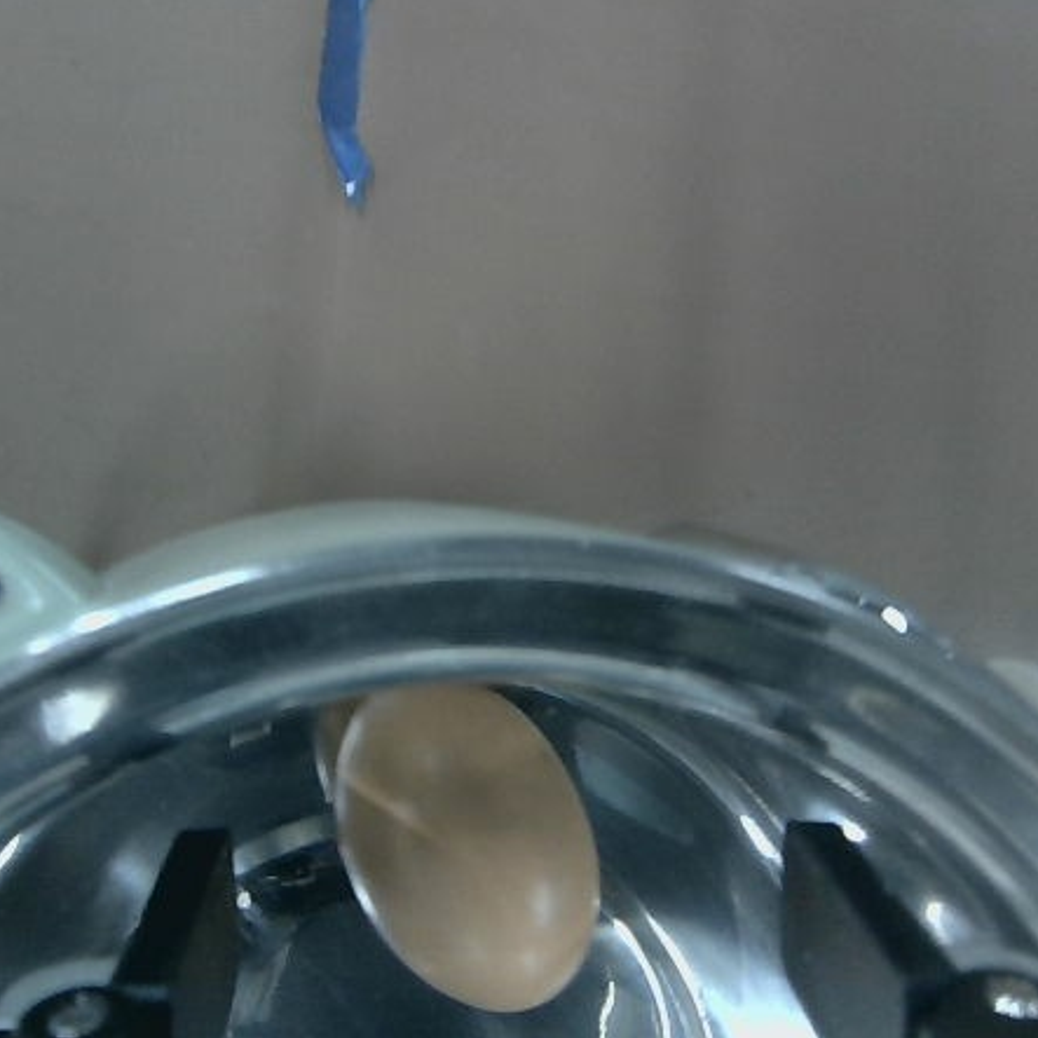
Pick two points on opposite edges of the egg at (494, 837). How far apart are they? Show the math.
Actual size ≈ 4.4 cm
Endpoints: (354, 884), (583, 808)
Size in the image = √((583 - 354)² + (884 - 808)²) = 241 px
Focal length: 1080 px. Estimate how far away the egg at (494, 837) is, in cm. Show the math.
Depth = focal length × actual size / size in the image = 1080 × 4.4 / 241 = 19.7 cm
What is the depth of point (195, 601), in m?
0.15
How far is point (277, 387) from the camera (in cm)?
26.6
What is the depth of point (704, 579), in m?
0.16
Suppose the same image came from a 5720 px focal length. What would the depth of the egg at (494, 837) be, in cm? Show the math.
Depth = focal length × actual size / size in the image = 5720 × 4.4 / 241 = 104.4 cm
